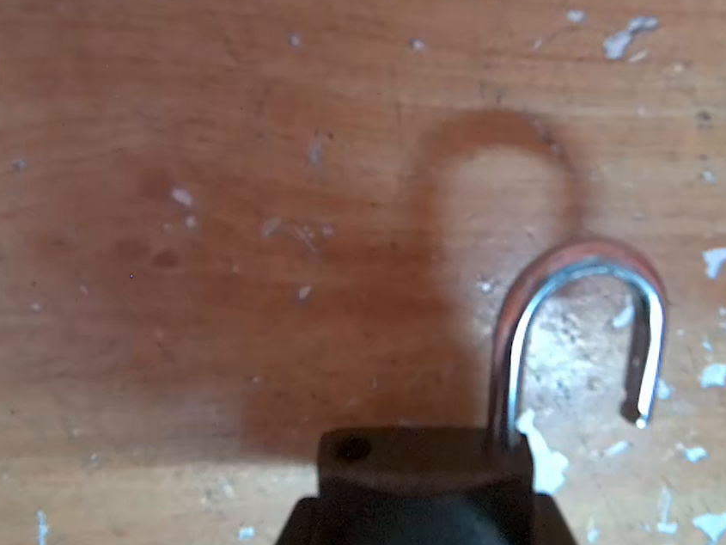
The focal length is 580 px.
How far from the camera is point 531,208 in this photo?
0.095 metres

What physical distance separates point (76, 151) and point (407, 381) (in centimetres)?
6.5

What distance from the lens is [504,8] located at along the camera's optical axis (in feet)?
0.269

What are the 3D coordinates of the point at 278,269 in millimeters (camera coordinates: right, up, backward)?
(-13, 1, -98)

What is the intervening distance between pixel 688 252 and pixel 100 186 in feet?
0.324

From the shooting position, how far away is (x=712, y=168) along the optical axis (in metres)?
0.092

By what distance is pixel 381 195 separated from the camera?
93mm

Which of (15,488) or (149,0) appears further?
(15,488)

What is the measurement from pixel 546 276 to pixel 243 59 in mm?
55

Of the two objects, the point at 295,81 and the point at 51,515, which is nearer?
the point at 295,81

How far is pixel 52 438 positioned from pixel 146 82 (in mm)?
62

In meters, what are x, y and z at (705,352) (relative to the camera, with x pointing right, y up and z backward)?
(0.066, -0.014, -0.106)

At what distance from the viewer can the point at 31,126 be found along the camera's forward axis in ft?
0.290

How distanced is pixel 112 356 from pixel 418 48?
0.228 ft

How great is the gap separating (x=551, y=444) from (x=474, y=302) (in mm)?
34

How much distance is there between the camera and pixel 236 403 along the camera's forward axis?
10.8 centimetres

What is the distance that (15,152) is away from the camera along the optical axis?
9.0 cm

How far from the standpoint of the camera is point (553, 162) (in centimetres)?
9.2

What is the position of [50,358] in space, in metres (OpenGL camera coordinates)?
(-0.051, -0.012, -0.104)

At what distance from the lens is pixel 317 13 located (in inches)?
3.24
